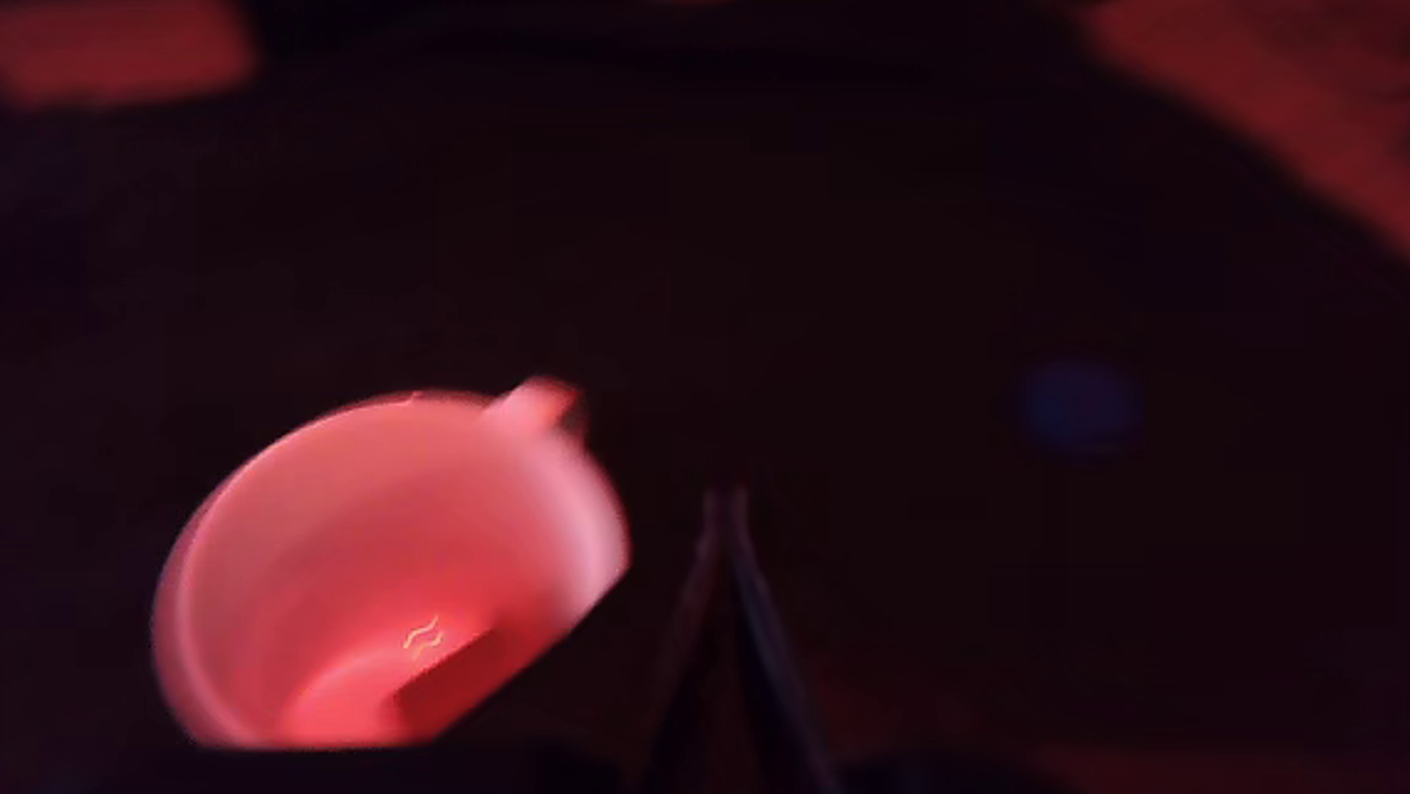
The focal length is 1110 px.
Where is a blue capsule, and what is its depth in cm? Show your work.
Position in the image: (1084, 406)
Edges: (1020, 408), (1144, 408)
Apparent span = 1144 − 1020 = 124 px
Real span ≈ 4.0 cm
Depth = focal length × real span / apparent span = 1110 × 4.0 / 124 = 35.8 cm
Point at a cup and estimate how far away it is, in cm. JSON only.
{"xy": [387, 572], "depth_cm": 25.8}
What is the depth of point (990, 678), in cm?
28.5
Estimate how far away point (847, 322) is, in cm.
37.2
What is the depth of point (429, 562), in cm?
25.9
